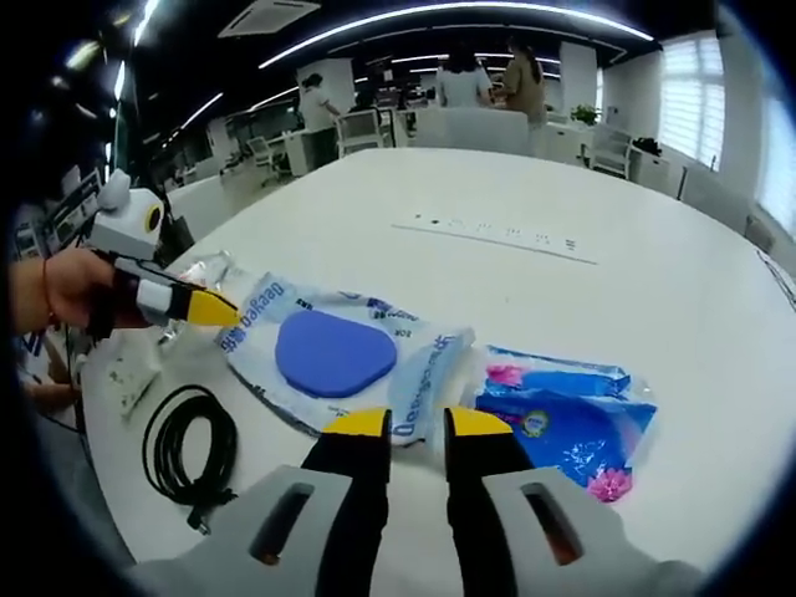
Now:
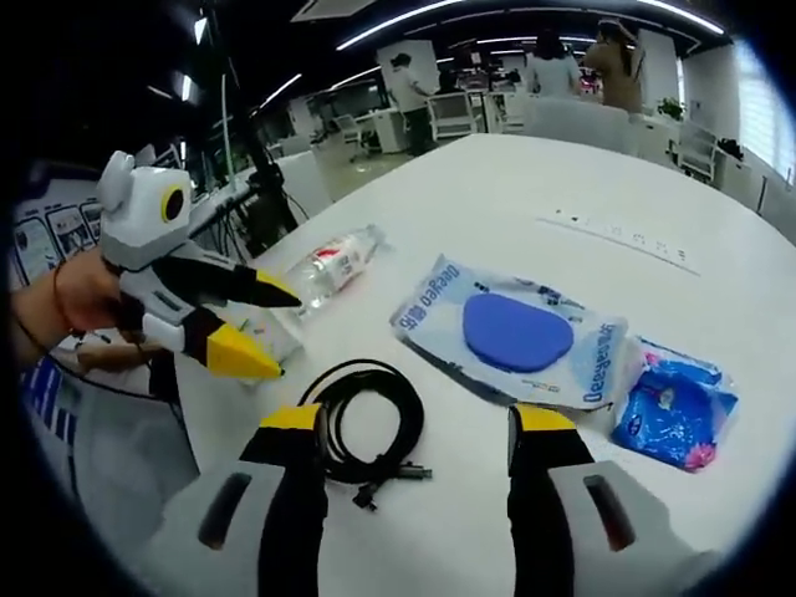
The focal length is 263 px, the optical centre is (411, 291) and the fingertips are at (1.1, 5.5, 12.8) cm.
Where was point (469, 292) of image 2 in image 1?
[290, 310]
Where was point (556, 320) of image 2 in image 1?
[378, 335]
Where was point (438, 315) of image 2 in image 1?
[256, 336]
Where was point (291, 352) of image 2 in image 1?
[150, 382]
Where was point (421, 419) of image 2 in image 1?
[233, 445]
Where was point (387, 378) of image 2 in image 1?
[208, 404]
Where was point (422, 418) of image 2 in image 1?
[235, 444]
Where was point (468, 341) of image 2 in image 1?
[278, 364]
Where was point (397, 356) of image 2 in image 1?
[221, 380]
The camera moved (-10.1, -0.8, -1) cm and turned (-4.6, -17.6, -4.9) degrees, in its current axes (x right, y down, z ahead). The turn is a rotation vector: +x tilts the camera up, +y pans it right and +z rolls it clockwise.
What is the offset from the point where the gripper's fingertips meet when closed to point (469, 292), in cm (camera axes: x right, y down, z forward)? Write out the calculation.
Match in image 1: (290, 310)
Lens distortion: too large to triangulate
Estimated depth ≈ 27.3 cm
Right of the camera ≈ 6.2 cm
Down from the camera ≈ 0.1 cm
Offset = (right, down, depth) - fingertips = (6.2, 0.1, 27.3) - (1.1, 5.5, 12.8) = (5.1, -5.4, 14.5) cm
Between the fingers? no
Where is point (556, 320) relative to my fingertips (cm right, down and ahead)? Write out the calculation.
Match in image 1: (378, 335)
Lens distortion: too large to triangulate
Estimated depth ≈ 21.9 cm
Right of the camera ≈ 13.7 cm
Down from the camera ≈ 2.7 cm
Offset = (right, down, depth) - fingertips = (13.7, 2.7, 21.9) - (1.1, 5.5, 12.8) = (12.6, -2.8, 9.1) cm
Between the fingers? no
